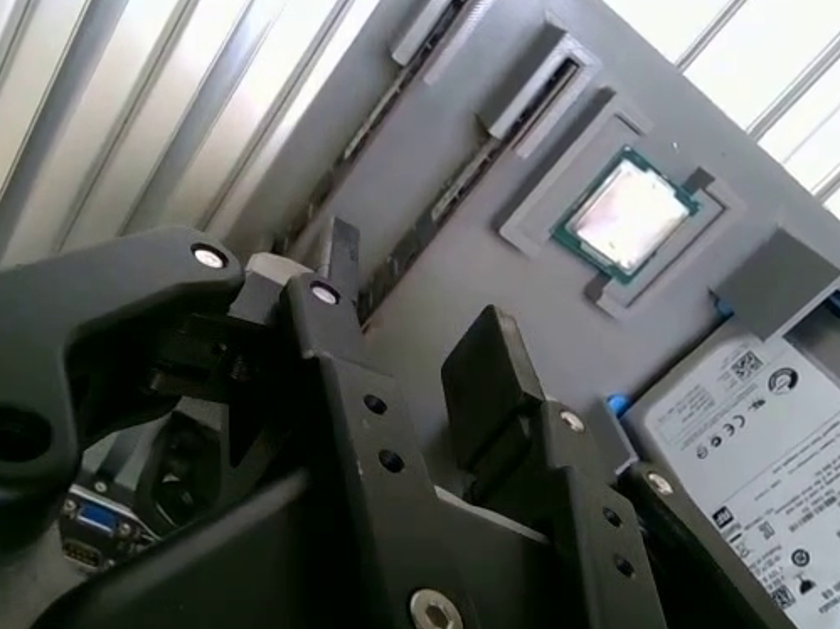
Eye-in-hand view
[INFO] object width the processor chip near (632, 209): 3.6 cm.
